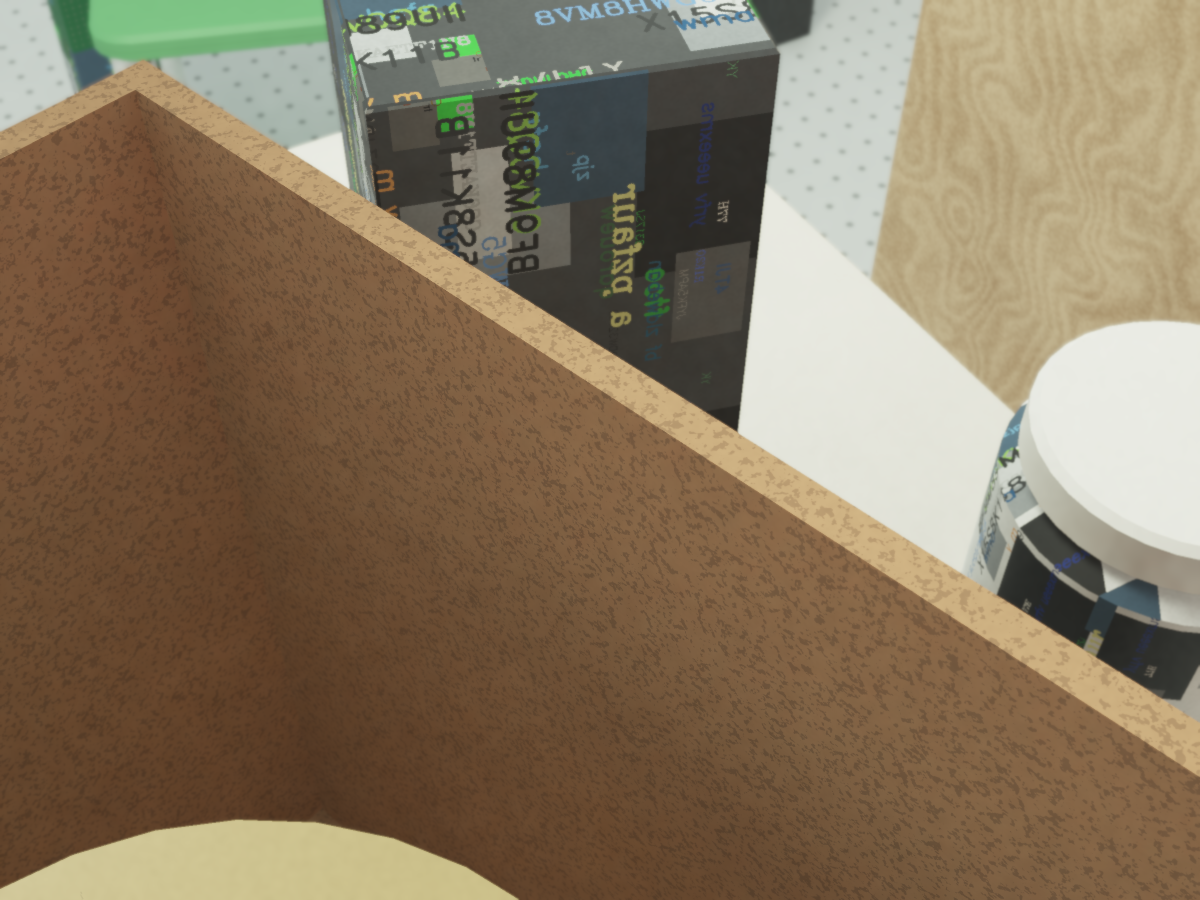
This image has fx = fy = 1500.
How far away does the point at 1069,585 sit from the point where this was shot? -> roughly 0.329 m
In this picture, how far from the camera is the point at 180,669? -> roughly 0.308 m
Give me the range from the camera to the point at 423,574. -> roughly 0.253 m
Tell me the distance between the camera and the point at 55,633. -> roughly 0.273 m
